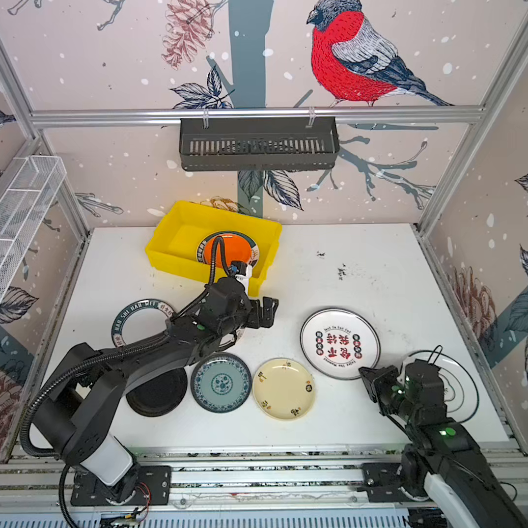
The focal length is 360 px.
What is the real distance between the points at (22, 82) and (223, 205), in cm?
65.1
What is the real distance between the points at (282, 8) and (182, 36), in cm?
23.9
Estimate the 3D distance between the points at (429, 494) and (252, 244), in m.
0.76
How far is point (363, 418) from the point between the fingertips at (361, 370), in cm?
10.8
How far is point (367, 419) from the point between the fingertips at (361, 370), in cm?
11.1
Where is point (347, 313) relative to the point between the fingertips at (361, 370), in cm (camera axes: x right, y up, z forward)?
-0.3, 12.5, 9.3
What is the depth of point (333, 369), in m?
0.87
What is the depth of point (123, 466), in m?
0.62
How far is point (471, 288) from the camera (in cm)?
102.7
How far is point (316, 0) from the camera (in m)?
0.80
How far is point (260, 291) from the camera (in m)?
1.07
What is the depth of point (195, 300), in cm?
69.8
